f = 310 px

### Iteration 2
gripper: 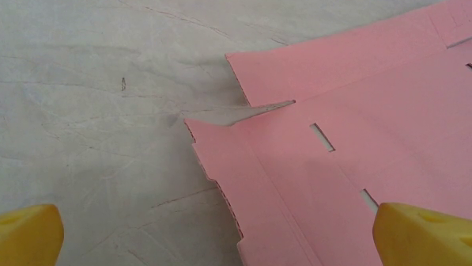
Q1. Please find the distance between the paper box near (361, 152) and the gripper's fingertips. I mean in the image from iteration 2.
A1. I estimate 12.0 cm.


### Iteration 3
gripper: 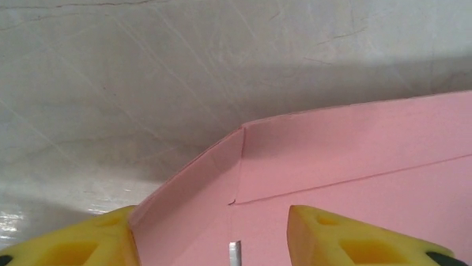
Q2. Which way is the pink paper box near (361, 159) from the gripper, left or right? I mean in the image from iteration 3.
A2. Right for the pink paper box near (361, 159).


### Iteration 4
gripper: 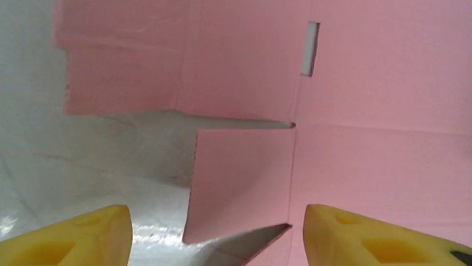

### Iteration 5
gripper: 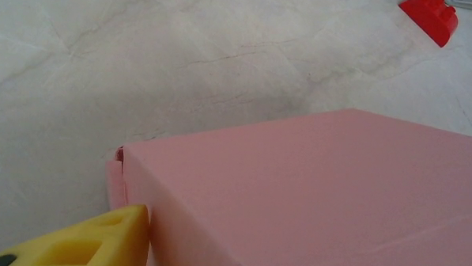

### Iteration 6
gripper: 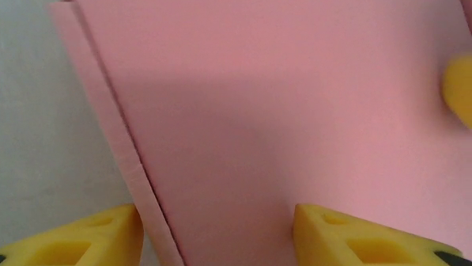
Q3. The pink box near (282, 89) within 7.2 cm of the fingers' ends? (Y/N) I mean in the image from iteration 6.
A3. Y.

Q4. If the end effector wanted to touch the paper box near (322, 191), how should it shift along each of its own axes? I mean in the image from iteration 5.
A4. 2.9 cm right, 1.4 cm up and 0.2 cm back in the hand's frame.

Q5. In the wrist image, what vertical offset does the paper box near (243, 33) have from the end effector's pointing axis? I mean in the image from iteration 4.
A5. Approximately 4.7 cm up.

